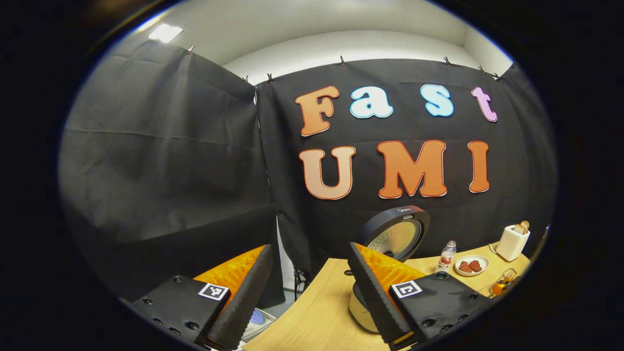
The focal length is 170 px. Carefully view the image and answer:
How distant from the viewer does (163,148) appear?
0.433m

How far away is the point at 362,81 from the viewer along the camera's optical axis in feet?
2.606

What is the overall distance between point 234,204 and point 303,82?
0.928m

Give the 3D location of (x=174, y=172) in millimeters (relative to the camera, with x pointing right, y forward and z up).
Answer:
(-514, 473, 11)

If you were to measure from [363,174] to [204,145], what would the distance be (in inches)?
30.86

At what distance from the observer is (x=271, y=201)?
1055 mm

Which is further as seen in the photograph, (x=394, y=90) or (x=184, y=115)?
(x=394, y=90)

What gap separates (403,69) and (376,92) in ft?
0.921

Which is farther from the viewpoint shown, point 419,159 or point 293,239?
point 293,239

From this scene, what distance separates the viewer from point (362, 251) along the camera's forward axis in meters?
0.127

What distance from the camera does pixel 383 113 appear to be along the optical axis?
767mm

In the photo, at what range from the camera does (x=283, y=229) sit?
1061 millimetres

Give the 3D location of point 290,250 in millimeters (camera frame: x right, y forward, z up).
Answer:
(-146, 1060, -601)

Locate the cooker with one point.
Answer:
(360, 309)

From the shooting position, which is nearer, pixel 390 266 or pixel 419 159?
pixel 390 266

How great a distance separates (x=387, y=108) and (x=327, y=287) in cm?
100.5

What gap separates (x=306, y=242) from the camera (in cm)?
107.5

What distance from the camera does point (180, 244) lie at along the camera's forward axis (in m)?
0.422
